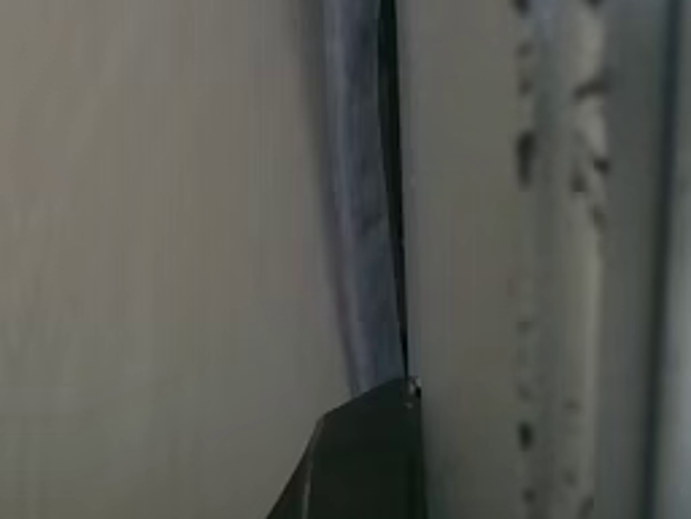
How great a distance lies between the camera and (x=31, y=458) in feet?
0.30

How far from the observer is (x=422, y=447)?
2.78 inches

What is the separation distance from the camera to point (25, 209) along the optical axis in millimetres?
93

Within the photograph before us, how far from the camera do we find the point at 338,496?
0.07 m
